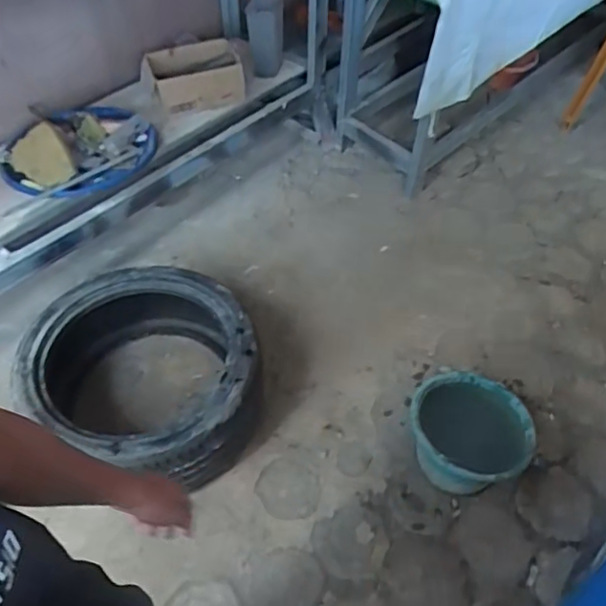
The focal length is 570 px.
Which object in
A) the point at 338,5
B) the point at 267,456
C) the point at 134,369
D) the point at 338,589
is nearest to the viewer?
the point at 338,589

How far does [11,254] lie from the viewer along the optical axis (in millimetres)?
1589

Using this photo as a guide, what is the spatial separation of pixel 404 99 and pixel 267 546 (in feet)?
5.230

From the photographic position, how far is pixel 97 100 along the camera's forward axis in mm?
1942

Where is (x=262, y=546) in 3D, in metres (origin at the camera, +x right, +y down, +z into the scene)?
(-0.101, 0.605, 1.427)

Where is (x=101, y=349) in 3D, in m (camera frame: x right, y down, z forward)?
(-0.630, 0.145, 1.797)

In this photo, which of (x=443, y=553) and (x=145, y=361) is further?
(x=145, y=361)

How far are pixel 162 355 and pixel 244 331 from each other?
378 millimetres

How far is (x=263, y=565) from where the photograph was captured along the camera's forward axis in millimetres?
1401

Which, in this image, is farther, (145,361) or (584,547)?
(145,361)

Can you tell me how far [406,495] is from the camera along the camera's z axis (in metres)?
1.516

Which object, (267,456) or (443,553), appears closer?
(443,553)

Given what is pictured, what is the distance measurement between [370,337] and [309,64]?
1.181 metres

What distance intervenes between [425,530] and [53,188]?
4.498ft

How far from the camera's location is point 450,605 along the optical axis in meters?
1.348

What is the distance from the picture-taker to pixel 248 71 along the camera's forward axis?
215.1cm

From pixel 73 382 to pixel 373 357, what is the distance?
0.939 meters

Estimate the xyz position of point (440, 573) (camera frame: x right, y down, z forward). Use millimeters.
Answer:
(330, 651, 1380)

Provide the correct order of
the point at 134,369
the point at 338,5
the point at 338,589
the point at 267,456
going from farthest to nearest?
the point at 338,5, the point at 134,369, the point at 267,456, the point at 338,589

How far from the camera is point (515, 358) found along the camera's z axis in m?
1.748

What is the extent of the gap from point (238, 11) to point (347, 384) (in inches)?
61.99

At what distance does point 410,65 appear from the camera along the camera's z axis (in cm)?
213.1

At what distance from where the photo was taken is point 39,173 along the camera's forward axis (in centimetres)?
163.6
